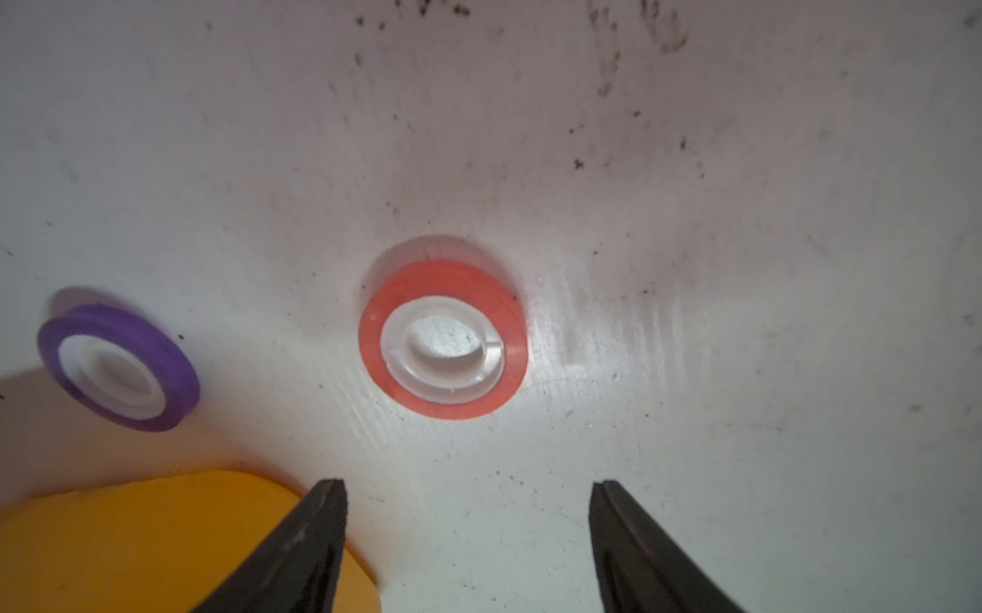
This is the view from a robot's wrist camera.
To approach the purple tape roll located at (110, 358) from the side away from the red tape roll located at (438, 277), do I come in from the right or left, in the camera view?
left
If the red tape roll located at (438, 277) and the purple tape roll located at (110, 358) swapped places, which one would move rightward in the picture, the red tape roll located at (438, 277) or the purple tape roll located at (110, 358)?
the purple tape roll
